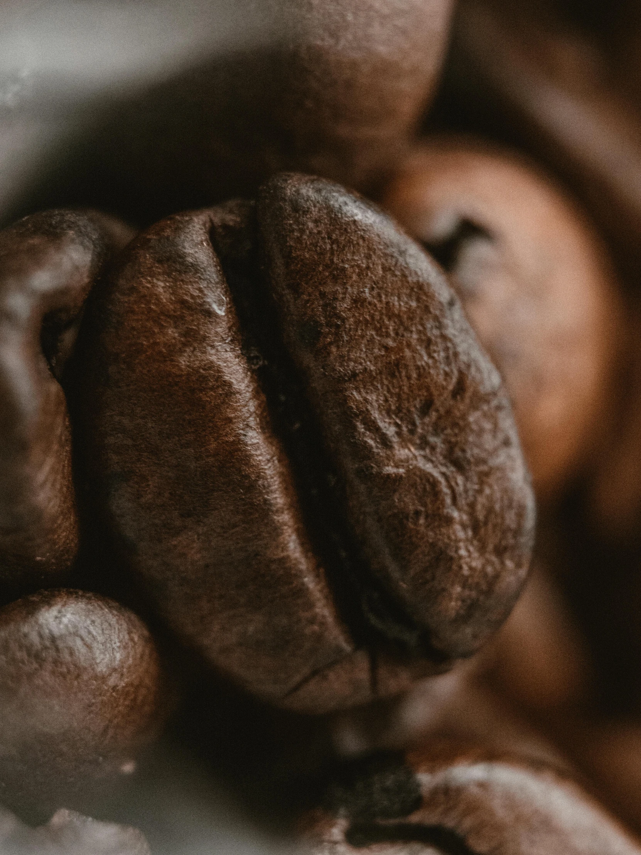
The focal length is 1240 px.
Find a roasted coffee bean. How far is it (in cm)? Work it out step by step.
Pixel: (304, 447)
Edges: (198, 212), (407, 682)
Apparent span = √((407 - 198)² + (682 - 212)²) = 514 px
Physical span ≈ 1.0 cm
Distance from the camera = focal length × physical span / apparent span = 1240 × 1.0 / 514 = 2.4 cm
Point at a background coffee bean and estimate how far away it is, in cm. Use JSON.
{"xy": [523, 291], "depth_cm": 3.1}
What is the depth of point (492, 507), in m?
0.025
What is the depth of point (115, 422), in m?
0.023
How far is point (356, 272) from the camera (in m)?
0.024
